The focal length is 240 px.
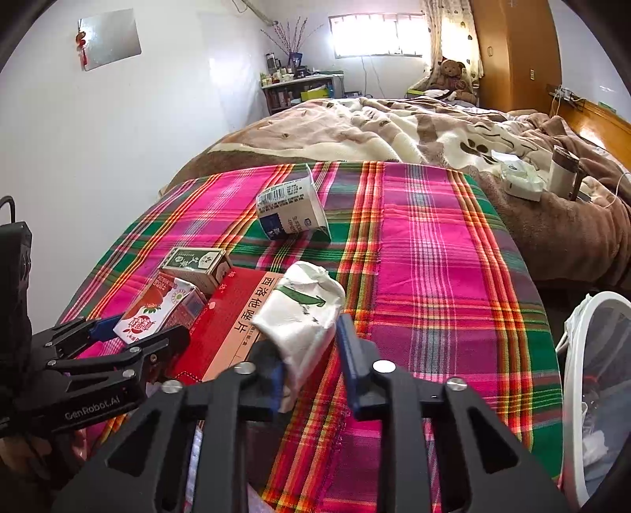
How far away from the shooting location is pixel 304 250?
226 millimetres

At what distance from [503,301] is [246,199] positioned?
32.5 centimetres

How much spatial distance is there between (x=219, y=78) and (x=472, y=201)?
1946mm

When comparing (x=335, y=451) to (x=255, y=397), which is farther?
(x=335, y=451)

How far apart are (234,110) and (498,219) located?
200.8 cm

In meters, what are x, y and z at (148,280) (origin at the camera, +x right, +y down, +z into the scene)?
(-0.186, 0.021, 0.235)

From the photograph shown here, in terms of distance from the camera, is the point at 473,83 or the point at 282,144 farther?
the point at 473,83

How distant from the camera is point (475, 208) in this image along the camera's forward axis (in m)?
0.233

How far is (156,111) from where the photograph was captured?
3.259ft

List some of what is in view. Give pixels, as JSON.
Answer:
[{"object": "mesh bin", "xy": [572, 375]}, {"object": "crumpled white wrapper", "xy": [303, 311]}]

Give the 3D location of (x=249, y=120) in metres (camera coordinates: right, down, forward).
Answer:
(-0.529, -1.245, 1.831)

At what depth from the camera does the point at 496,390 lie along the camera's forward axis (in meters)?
0.102

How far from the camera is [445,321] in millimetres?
147

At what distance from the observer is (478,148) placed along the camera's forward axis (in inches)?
20.51

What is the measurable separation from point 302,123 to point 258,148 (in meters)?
0.311

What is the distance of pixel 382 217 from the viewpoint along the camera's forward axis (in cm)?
24.1

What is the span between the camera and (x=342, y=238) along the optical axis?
231 mm

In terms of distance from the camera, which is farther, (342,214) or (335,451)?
(342,214)
